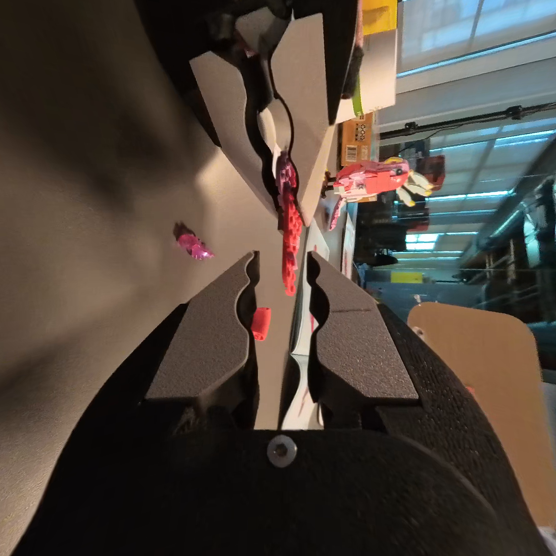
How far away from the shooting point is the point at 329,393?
7.1 cm

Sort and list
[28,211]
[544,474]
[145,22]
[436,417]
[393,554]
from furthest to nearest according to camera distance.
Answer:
[544,474], [145,22], [28,211], [436,417], [393,554]

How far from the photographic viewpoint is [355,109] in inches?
10.73

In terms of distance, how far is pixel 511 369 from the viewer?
465 millimetres

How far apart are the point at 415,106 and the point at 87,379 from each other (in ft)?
12.95

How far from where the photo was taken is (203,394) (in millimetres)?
65

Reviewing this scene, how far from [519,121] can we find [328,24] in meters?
4.39

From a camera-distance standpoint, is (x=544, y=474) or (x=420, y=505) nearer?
(x=420, y=505)

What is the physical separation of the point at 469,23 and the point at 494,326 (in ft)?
11.56

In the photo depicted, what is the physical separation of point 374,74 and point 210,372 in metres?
0.30

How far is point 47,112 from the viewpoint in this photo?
0.09 meters

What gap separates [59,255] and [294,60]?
127mm

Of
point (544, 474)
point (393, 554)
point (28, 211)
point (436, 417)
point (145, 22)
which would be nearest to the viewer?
point (393, 554)

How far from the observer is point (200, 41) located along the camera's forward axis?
4.66 inches

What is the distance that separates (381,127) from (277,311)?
373.3 centimetres

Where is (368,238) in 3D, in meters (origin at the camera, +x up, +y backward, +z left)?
(0.638, -4.048, -1.473)

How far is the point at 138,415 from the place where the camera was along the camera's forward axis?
0.201 feet

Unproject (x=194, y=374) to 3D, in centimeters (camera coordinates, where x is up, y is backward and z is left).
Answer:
(-2.7, -7.0, 2.3)

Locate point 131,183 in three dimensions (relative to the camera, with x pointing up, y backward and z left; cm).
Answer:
(4.5, -12.1, 6.9)

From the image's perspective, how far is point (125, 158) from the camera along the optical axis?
0.386 ft

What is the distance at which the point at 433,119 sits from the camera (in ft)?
9.70

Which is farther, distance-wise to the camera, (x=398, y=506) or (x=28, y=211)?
(x=28, y=211)

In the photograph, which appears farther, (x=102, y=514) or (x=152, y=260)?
(x=152, y=260)
